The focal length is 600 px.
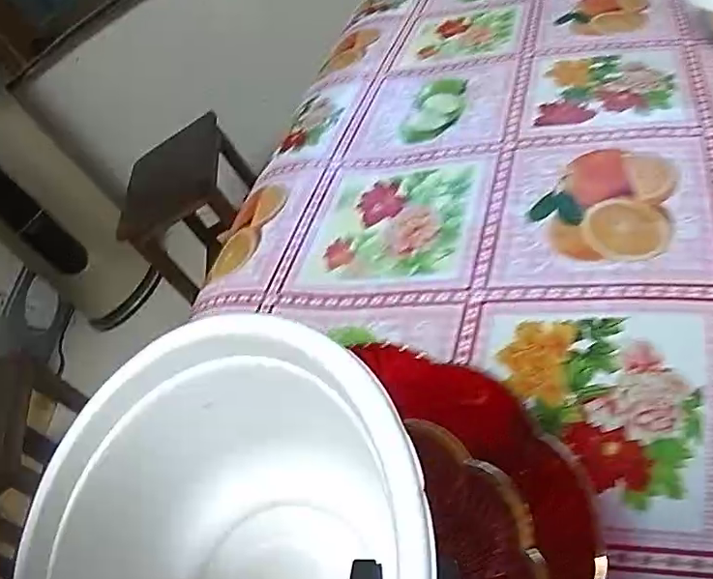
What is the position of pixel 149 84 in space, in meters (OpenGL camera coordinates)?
(-0.626, 0.653, -1.683)

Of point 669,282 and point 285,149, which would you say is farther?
point 285,149

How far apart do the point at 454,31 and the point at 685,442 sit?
42.4 centimetres

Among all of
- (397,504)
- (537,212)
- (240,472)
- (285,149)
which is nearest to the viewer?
(397,504)

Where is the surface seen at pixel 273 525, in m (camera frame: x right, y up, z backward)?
(-0.027, -0.073, -0.175)

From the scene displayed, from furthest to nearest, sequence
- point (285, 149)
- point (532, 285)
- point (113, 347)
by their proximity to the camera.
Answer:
point (113, 347) → point (285, 149) → point (532, 285)

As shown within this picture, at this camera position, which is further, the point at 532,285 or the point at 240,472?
the point at 532,285

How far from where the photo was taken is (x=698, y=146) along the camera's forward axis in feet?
0.946

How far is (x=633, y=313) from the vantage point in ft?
0.787

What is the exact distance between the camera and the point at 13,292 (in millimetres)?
1887

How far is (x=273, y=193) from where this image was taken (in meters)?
0.416

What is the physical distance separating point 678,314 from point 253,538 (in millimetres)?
193

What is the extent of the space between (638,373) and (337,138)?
0.288 m

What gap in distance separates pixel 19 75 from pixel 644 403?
2.082m

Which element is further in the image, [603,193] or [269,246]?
[269,246]

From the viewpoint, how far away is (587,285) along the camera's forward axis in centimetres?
26.1

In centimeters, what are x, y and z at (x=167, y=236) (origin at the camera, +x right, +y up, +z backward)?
(-63.2, 19.9, -195.0)

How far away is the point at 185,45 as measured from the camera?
5.118 ft

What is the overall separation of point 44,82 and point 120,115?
0.302 m

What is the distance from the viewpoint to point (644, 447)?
19.9 centimetres

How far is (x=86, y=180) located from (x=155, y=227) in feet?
2.477

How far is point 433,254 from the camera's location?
318 millimetres

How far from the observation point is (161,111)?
69.04 inches
